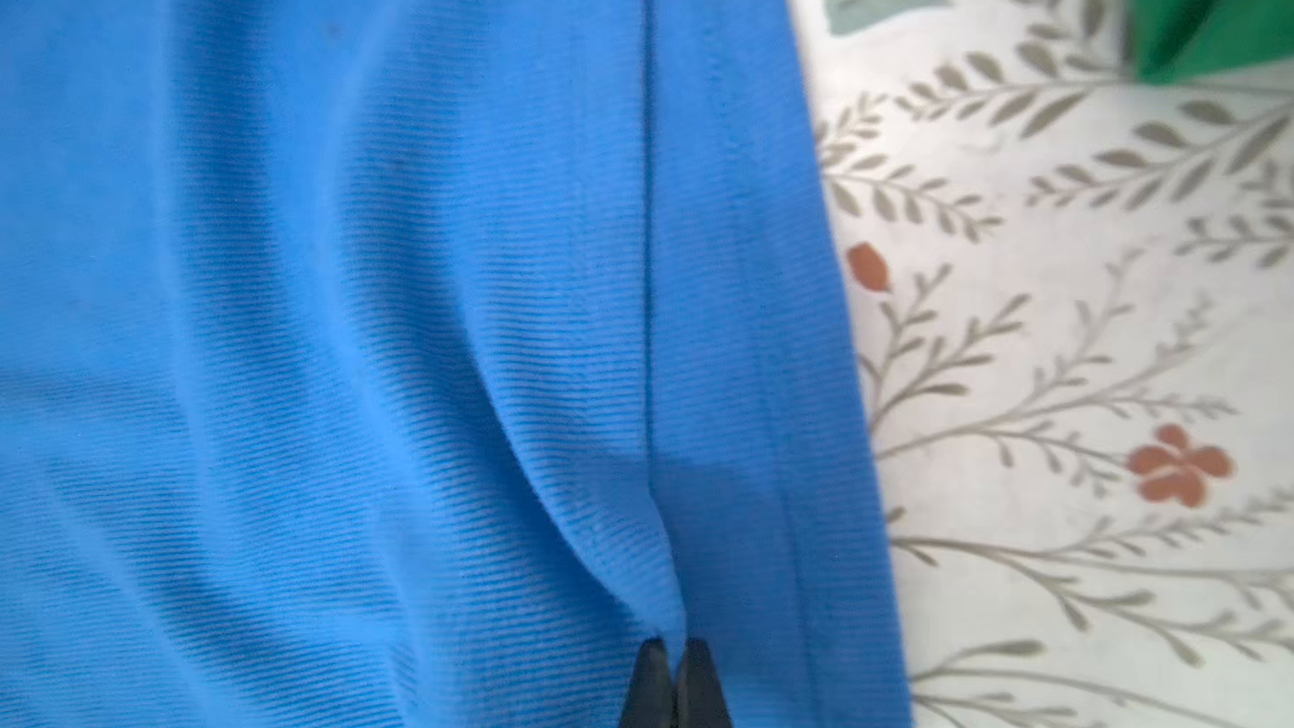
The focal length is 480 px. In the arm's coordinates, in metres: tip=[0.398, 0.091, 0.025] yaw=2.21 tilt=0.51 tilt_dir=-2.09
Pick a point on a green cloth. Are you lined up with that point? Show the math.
Green cloth: pixel (1202, 25)
Going straight down, the gripper lands at: (679, 649)
Gap right in the picture ≈ 0.085 m
Gap up in the picture ≈ 0.104 m
Picture right, in the arm's axes = (cos(yaw), sin(yaw)) = (cos(2.21), sin(2.21)) = (-0.597, 0.803)
Picture up, in the arm's axes = (-sin(yaw), cos(yaw)) = (-0.803, -0.597)
Move = gap right * picture right + gap up * picture up = 0.085 * (-0.597, 0.803) + 0.104 * (-0.803, -0.597) = (-0.134, 0.006) m
Target = tip + move = (0.398, 0.091) + (-0.134, 0.006) = (0.264, 0.097) m
Length of the move = sqrt((-0.134)^2 + 0.006^2) = 0.134 m
Lined up (within 0.02 m)? 0.134 >= 0.02, so no
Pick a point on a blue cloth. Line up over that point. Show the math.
Blue cloth: pixel (432, 423)
Going straight down, the gripper lands at: (679, 649)
Gap right in the picture ≈ -0.048 m
Gap up in the picture ≈ 0.046 m
Picture right, in the arm's axes = (cos(yaw), sin(yaw)) = (cos(2.21), sin(2.21)) = (-0.597, 0.803)
Picture up, in the arm's axes = (-sin(yaw), cos(yaw)) = (-0.803, -0.597)
Move = gap right * picture right + gap up * picture up = -0.048 * (-0.597, 0.803) + 0.046 * (-0.803, -0.597) = (-0.008, -0.066) m
Target = tip + move = (0.398, 0.091) + (-0.008, -0.066) = (0.390, 0.025) m
Length of the move = sqrt((-0.008)^2 + (-0.066)^2) = 0.066 m
Lined up before the move (within 0.02 m)? 0.066 >= 0.02, so no
